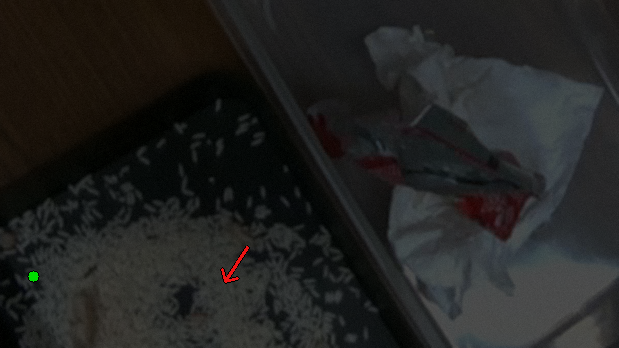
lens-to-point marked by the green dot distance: 0.371 m
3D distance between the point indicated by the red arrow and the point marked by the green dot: 0.099 m
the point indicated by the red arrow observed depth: 0.372 m
